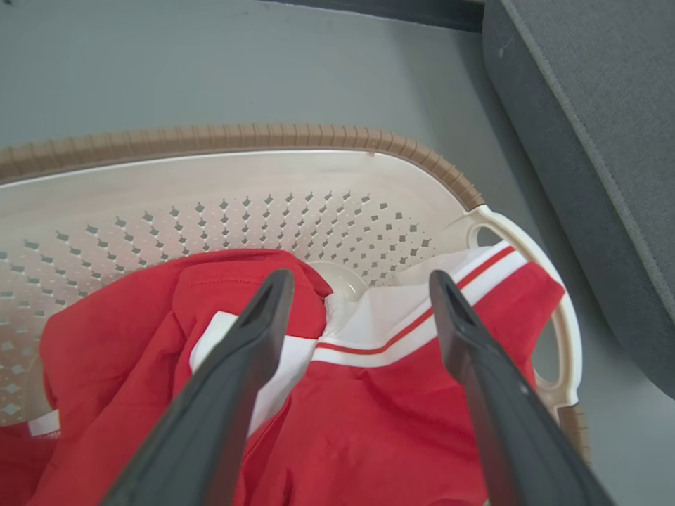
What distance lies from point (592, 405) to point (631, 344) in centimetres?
12.1

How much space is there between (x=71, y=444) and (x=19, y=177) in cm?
12.7

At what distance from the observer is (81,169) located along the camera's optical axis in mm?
145

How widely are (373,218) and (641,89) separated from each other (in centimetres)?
25.2

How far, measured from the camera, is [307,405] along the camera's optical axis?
192 millimetres

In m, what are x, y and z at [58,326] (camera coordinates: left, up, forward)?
(0.146, -0.038, 0.180)

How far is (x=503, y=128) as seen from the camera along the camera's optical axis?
45.2cm

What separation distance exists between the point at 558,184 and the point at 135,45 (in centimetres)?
42.8

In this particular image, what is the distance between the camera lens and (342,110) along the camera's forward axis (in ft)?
1.221

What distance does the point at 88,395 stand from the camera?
169 millimetres

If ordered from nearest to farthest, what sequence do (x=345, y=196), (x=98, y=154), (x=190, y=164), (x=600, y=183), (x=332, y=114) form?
(x=98, y=154), (x=190, y=164), (x=345, y=196), (x=600, y=183), (x=332, y=114)

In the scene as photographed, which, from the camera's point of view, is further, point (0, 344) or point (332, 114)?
point (332, 114)

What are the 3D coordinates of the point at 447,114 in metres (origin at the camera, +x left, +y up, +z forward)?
(-0.139, 0.174, 0.426)

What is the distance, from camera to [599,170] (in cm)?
29.5

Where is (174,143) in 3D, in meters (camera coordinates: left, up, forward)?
(0.070, 0.048, 0.152)

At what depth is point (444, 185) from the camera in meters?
0.196

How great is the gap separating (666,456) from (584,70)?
1.598ft

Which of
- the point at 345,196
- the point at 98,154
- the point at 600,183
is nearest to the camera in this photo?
the point at 98,154

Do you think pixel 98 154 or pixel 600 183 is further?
pixel 600 183

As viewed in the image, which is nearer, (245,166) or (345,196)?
(245,166)

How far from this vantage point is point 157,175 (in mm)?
166

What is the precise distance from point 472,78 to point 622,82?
0.225 metres

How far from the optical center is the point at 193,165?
0.556 feet
